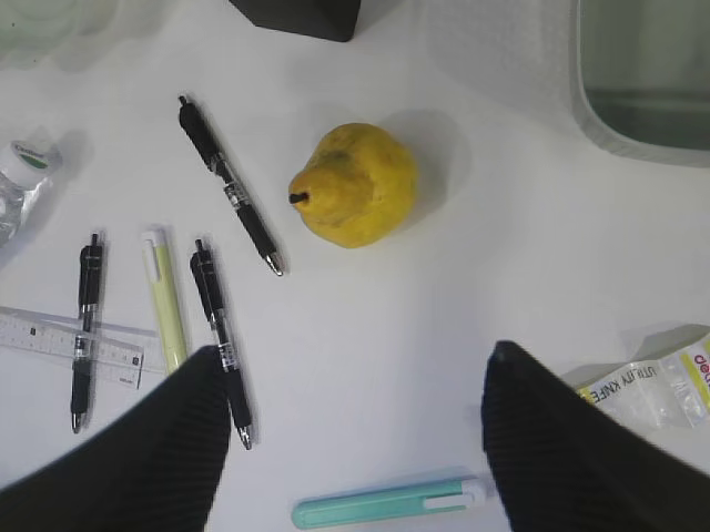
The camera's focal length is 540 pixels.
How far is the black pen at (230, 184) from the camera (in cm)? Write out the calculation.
True size ≈ 14.2 cm
Opposite edges: (180, 100), (282, 269)
Apparent size = √((282 − 180)² + (269 − 100)²) = 197 px
Distance = focal length × true size / apparent size = 540 × 14.2 / 197 = 38.9 cm
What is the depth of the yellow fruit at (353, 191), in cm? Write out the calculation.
True size ≈ 7.0 cm
Opposite edges: (322, 236), (392, 138)
Apparent size = √((392 − 322)² + (236 − 138)²) = 120 px
Distance = focal length × true size / apparent size = 540 × 7.0 / 120 = 31.5 cm
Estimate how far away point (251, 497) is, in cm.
37.6
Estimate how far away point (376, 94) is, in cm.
35.9
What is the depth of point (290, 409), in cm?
37.0
